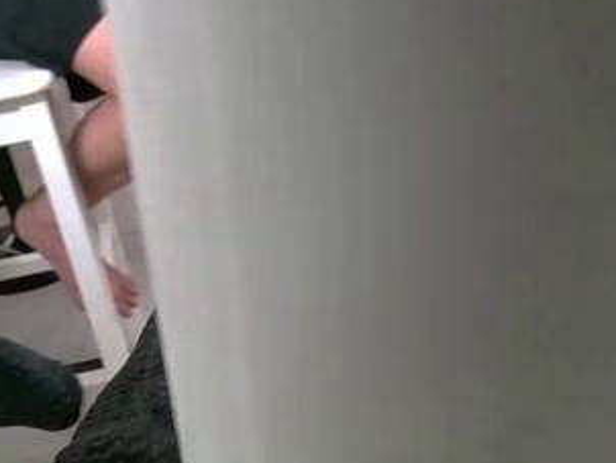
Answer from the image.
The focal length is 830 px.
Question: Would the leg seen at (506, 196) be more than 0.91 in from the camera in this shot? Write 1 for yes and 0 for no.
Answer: 1

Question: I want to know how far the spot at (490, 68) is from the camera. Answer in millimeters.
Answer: 47

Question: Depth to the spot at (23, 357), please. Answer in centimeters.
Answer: 24.9

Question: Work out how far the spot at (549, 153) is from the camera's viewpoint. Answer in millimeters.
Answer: 49

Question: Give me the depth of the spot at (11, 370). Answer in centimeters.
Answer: 24.5

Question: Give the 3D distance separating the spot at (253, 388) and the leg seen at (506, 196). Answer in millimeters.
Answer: 22

